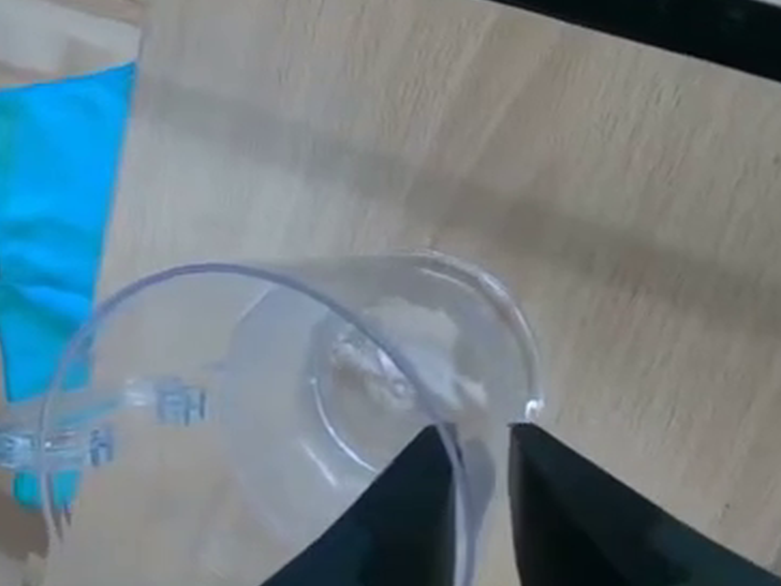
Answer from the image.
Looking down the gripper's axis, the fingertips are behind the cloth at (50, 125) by 0.29 m.
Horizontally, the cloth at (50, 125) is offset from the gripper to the left.
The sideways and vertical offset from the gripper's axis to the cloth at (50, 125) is 0.21 m to the left and 0.03 m up.
